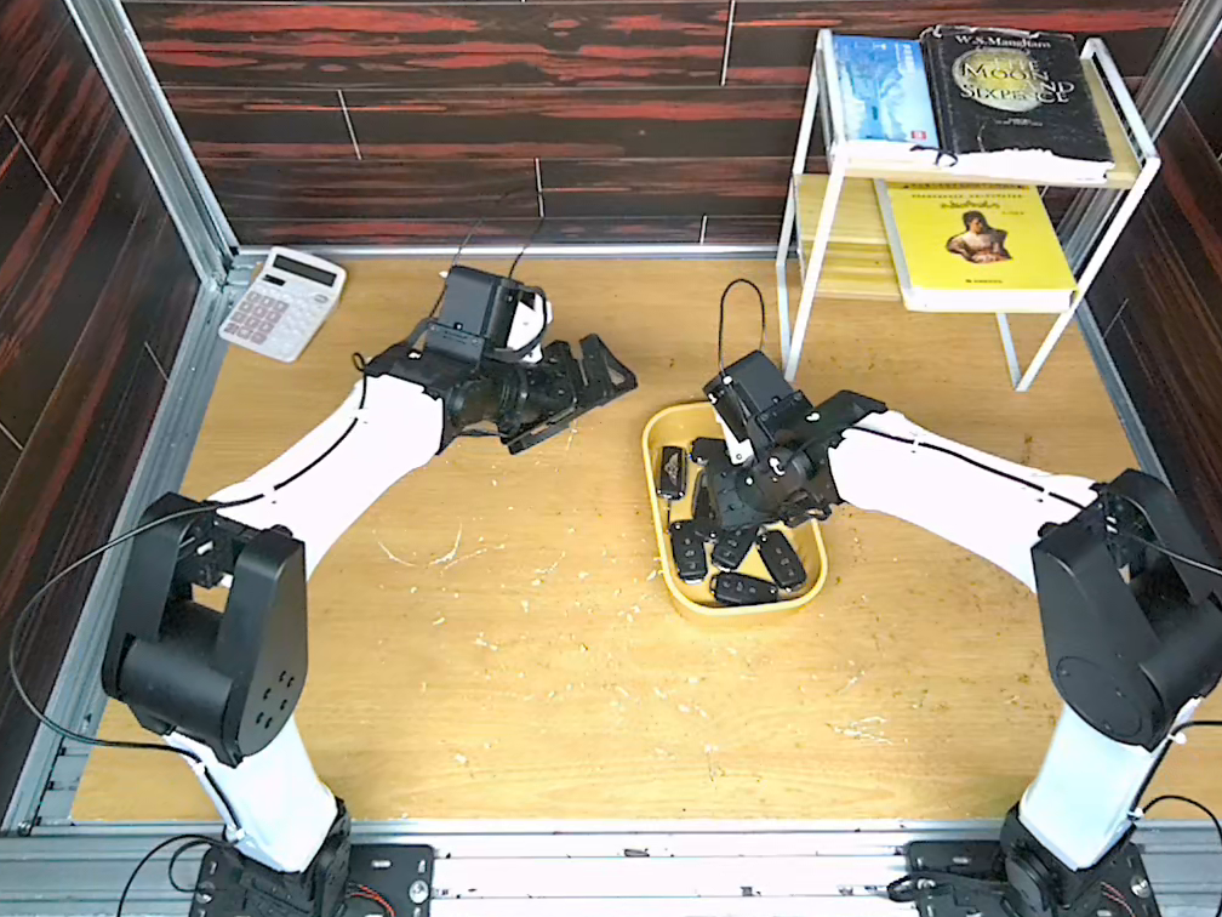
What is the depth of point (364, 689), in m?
0.864
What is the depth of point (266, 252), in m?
1.191
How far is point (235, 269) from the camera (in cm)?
125.5
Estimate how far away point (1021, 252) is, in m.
0.961
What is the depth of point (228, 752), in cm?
48.3
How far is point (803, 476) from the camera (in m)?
0.676
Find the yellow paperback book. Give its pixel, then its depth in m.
(955, 245), 0.972 m
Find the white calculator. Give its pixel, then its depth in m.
(290, 303), 1.151 m
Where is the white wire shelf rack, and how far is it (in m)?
(982, 176), 0.839 m
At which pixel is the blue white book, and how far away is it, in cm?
(883, 97), 89.1 cm
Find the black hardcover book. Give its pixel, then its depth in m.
(991, 89), 0.890 m
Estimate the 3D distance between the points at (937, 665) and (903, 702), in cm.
5.8
